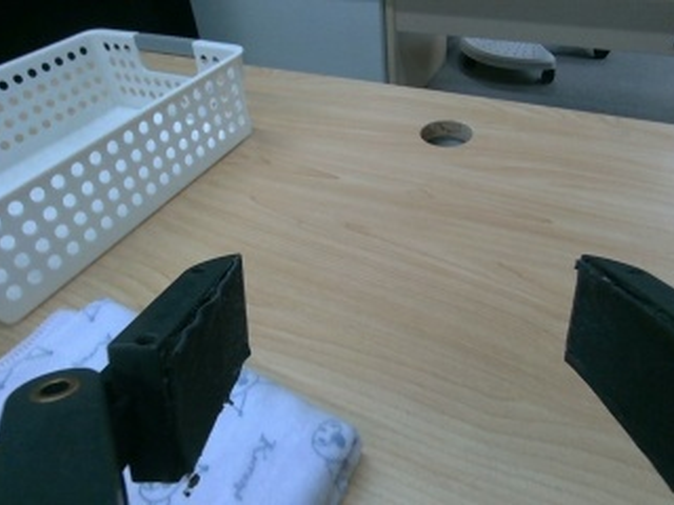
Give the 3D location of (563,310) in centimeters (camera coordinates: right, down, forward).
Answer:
(13.7, 3.5, 26.7)

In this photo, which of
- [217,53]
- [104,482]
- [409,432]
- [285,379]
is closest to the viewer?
[104,482]

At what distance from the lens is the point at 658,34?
113.2 cm

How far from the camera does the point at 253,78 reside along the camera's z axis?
0.569m

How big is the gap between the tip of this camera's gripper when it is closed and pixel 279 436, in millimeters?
120

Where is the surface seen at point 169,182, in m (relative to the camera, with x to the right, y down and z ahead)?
(-0.137, -0.058, 0.385)

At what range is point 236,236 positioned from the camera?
1.150 feet

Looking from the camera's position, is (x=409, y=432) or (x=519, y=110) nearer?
(x=409, y=432)

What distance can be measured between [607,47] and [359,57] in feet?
2.409

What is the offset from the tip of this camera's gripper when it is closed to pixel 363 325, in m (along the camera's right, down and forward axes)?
(0.000, 0.035, 0.165)

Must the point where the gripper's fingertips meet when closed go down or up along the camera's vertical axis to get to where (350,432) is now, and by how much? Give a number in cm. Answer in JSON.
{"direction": "down", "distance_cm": 7.1}

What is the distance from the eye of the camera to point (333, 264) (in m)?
0.317

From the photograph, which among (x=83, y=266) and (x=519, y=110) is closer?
(x=83, y=266)

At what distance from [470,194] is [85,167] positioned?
0.276 meters

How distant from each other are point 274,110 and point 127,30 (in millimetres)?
1061

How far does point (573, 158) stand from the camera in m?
0.378

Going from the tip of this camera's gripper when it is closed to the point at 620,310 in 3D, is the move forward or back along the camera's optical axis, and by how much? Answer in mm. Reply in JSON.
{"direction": "back", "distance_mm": 33}

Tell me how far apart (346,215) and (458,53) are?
1890 millimetres

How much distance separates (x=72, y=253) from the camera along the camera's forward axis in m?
0.328

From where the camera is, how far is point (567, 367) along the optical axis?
23.9 cm

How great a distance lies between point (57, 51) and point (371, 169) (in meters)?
0.341

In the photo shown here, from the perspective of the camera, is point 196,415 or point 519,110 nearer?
point 196,415

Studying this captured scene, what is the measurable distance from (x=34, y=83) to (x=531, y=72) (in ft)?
5.829

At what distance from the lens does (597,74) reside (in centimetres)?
170.7

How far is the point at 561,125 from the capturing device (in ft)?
1.375

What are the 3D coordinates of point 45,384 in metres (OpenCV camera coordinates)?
(-0.040, 0.018, 0.066)

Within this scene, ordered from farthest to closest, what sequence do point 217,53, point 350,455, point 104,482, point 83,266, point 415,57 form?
point 415,57
point 217,53
point 83,266
point 350,455
point 104,482
